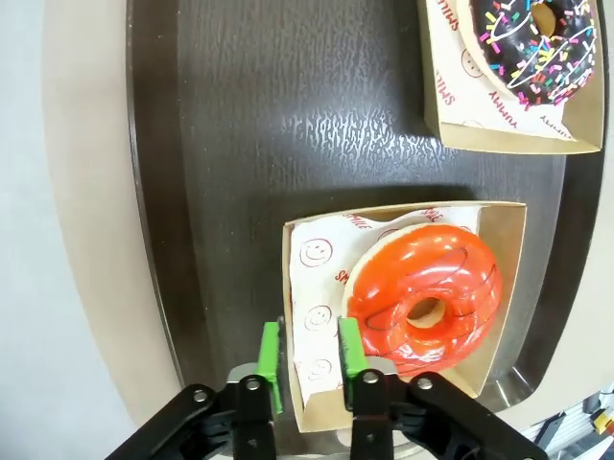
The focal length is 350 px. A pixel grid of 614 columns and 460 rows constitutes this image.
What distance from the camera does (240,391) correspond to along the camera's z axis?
0.095m

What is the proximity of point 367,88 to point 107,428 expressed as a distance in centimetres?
33.8

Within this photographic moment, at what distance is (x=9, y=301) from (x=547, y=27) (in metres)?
0.394

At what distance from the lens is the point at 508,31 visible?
4.90 inches

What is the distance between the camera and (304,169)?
17.9 cm

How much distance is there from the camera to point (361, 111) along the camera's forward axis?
6.73 inches

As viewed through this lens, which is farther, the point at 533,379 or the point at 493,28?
the point at 533,379

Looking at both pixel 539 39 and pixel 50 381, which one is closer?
pixel 539 39

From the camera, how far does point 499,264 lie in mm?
189

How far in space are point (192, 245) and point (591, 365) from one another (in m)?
0.448

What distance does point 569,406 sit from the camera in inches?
12.61

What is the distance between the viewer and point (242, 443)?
0.074 metres

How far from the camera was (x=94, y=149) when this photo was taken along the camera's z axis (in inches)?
6.52

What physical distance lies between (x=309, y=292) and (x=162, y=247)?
83 millimetres

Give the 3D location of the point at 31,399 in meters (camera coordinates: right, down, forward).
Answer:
(-0.266, 0.159, 0.231)

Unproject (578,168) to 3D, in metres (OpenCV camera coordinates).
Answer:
(0.191, -0.047, 0.187)

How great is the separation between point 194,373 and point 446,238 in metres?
0.171

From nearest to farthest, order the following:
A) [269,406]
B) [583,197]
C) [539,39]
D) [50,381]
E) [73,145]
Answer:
[269,406] < [539,39] < [73,145] < [583,197] < [50,381]

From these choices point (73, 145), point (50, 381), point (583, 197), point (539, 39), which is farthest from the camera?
point (50, 381)

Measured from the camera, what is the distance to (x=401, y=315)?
17.2cm

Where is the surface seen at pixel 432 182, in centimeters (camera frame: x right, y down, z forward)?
(7.2, -3.0, 18.8)

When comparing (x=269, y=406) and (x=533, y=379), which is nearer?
(x=269, y=406)

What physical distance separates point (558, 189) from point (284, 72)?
0.201 m
